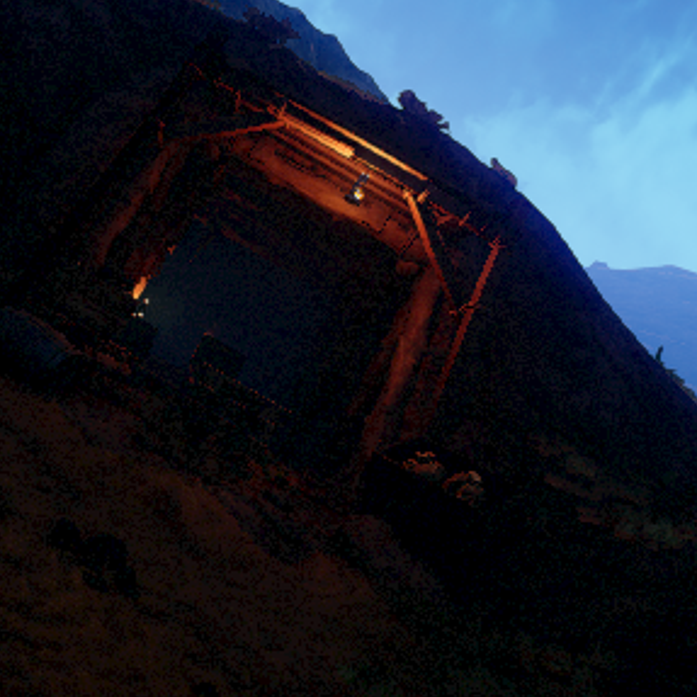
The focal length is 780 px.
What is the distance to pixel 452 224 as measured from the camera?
11.5 meters

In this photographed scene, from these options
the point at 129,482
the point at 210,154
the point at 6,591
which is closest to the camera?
the point at 6,591

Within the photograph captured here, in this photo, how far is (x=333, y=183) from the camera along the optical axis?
1267 cm

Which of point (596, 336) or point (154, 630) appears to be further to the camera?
point (596, 336)

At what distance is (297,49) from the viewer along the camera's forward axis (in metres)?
44.3

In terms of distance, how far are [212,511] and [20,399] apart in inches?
83.0

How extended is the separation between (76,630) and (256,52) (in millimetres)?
13861

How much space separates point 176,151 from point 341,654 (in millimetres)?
8229

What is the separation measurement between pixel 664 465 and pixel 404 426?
4549mm

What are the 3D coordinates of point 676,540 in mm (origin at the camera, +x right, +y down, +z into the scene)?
(3491, 2001, 9277)

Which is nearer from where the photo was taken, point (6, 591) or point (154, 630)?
point (6, 591)

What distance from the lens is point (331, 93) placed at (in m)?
15.8

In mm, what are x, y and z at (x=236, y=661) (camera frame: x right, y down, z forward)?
(-649, 1719, 4549)

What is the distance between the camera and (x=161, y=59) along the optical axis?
13.2 m

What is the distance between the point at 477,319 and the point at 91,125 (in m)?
6.44

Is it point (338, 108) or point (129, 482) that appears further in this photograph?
point (338, 108)

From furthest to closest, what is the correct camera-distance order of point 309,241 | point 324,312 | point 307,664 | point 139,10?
1. point 324,312
2. point 309,241
3. point 139,10
4. point 307,664

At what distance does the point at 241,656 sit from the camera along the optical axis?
15.3 feet

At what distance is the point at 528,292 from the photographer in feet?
46.5

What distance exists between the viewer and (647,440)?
13400mm

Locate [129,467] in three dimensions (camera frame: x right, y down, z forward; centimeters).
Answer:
(-207, 109, 729)

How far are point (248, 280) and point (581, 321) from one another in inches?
500

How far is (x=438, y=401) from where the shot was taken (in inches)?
409
